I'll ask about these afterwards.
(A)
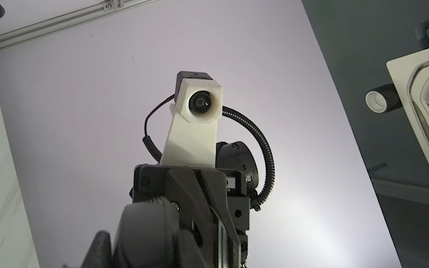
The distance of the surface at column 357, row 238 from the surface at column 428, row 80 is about 1.40m.
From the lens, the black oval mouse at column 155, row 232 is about 0.09m away.
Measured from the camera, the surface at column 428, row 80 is 1.89m away.
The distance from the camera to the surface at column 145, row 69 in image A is 0.75m.
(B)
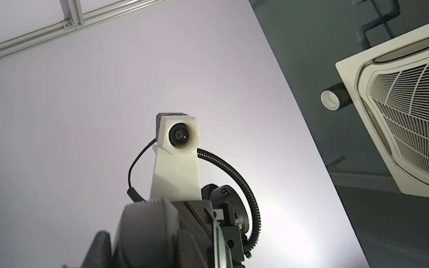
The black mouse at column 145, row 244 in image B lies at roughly 0.09m from the camera.
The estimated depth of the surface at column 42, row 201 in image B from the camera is 0.64m.
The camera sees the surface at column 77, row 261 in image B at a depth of 0.67m.
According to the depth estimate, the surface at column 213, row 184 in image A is 0.22m from the camera.
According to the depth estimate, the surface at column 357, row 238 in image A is 0.91m from the camera.
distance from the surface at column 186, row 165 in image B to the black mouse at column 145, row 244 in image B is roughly 0.18m
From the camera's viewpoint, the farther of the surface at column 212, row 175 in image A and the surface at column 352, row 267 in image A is the surface at column 352, row 267 in image A.
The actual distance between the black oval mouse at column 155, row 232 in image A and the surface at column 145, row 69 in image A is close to 0.72m.
